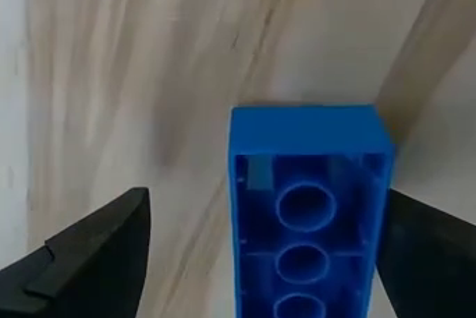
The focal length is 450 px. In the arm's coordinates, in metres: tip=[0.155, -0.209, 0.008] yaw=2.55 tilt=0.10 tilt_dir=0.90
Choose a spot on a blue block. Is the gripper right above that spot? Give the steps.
Blue block: at (312, 152)
Going straight down, the gripper lands at: (257, 210)
Offset right in the picture ≈ 0.010 m
Offset up in the picture ≈ 0.020 m
Picture right, in the arm's axes = (cos(yaw), sin(yaw)) = (cos(2.55), sin(2.55)) = (-0.830, 0.558)
Picture up, in the arm's axes = (-sin(yaw), cos(yaw)) = (-0.558, -0.830)
Move = offset right · picture right + offset up · picture up = 0.010 · (-0.830, 0.558) + 0.020 · (-0.558, -0.830) = (-0.019, -0.011) m
Target = tip + move = (0.155, -0.209) + (-0.019, -0.011) = (0.136, -0.220) m
Distance to move = √((-0.019)² + (-0.011)²) = 0.022 m
Lined up (within 0.02 m)? 0.022 ≥ 0.02, so no
